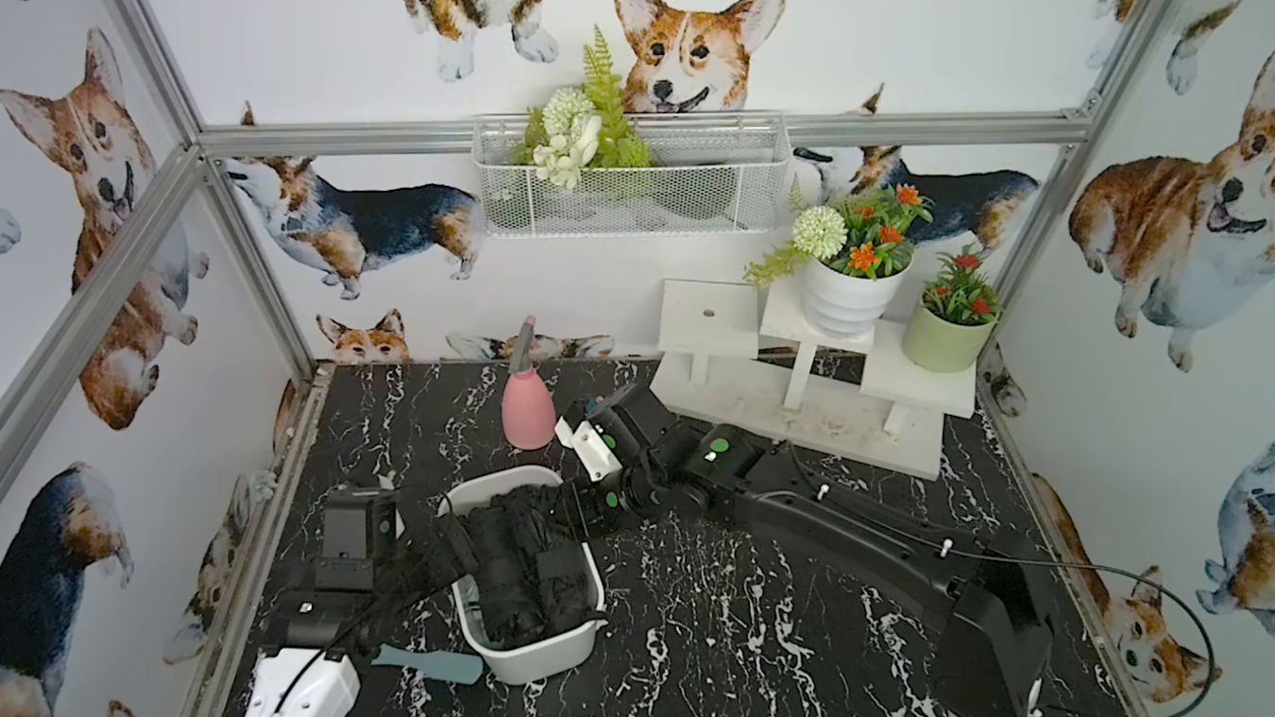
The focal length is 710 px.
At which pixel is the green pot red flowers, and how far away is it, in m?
(948, 325), 0.942 m
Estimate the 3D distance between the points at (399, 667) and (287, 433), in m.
0.518
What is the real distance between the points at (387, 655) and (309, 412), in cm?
49.3
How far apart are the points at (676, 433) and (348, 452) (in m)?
0.681
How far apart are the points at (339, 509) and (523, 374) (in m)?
0.467
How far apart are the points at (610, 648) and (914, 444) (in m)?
0.578
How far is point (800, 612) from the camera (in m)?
0.940
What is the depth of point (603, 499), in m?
0.713
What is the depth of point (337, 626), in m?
0.539
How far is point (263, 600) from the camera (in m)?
0.958
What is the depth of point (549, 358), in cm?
127.9
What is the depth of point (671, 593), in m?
0.965
